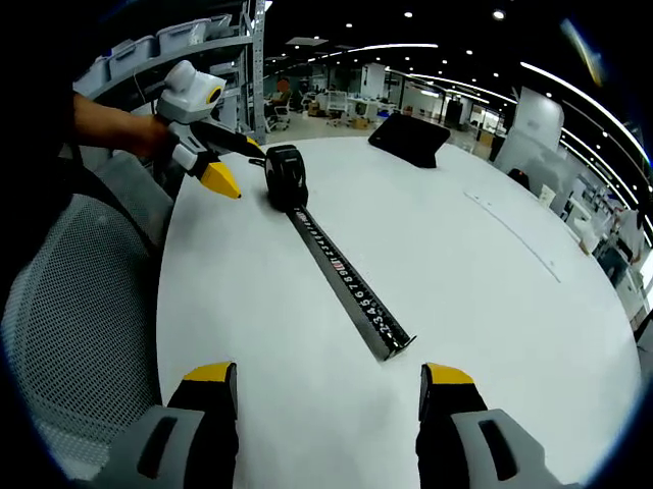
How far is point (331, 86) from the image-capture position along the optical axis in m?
4.41

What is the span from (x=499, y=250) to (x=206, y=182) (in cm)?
41.4

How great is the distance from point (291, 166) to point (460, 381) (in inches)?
11.35

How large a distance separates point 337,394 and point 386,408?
1.57 inches

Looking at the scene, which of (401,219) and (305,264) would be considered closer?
(305,264)

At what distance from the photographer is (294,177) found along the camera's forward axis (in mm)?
275

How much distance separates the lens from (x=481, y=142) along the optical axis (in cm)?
395.4

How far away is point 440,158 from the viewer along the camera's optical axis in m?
0.57

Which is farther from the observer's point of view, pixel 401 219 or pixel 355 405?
pixel 401 219

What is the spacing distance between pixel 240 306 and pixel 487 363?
0.25m

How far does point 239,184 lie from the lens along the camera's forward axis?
36.4 cm

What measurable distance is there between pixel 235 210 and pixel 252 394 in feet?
0.85

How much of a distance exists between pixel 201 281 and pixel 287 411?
0.16 meters

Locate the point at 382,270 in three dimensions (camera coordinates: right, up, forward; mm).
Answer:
(57, -13, 229)

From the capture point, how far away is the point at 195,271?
0.21 meters

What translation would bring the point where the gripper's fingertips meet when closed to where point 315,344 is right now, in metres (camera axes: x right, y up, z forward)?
(-0.015, -0.009, 0.043)

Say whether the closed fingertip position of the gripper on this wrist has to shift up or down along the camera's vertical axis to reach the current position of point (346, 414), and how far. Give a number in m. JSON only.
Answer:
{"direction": "down", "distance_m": 0.053}

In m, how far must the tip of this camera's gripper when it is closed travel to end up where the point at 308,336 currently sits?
0.05

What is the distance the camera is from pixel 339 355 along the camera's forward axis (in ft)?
0.54

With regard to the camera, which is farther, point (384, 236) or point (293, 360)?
point (384, 236)

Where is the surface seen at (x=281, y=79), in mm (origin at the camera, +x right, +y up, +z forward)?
(-1207, 4462, 3912)

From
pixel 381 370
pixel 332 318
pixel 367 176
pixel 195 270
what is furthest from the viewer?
pixel 367 176

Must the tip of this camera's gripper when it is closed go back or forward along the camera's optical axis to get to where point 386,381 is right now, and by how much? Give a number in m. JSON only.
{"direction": "forward", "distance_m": 0.022}

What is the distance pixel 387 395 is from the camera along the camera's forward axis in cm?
13.9

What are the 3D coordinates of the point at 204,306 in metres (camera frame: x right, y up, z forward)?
(-0.123, -0.047, 0.184)

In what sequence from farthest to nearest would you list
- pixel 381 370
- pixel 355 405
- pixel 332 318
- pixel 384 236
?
pixel 384 236 > pixel 332 318 > pixel 381 370 > pixel 355 405

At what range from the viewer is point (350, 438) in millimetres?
115
